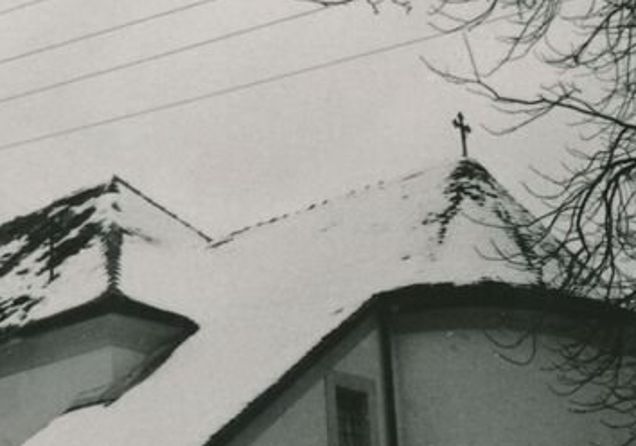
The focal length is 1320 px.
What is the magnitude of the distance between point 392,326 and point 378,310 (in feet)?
1.11

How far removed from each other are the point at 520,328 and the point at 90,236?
7275 millimetres

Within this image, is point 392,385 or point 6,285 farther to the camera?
point 6,285

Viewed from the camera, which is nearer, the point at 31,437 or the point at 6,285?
the point at 31,437

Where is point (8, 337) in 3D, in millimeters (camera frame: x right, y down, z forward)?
(-4430, 1625, 18512)

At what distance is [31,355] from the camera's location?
60.8 feet

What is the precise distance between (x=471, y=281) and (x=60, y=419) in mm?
5609

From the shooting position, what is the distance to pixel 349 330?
16.0 metres

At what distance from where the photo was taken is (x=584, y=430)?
16.7 meters

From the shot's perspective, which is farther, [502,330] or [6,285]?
[6,285]

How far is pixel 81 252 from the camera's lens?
20314 millimetres

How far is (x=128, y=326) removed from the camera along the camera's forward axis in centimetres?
1800

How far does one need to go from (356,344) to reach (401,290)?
914mm

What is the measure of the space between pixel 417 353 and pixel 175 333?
3710mm

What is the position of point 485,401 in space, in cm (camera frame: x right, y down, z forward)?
(207, 222, 1642)

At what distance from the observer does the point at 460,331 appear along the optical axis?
16.7m

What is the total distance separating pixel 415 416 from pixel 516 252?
2752mm

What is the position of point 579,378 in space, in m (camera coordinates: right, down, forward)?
(3.25, 1.95, 16.72)

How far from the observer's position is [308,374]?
605 inches

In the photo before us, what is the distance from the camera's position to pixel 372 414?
1616 centimetres

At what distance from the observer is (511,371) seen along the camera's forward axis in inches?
658
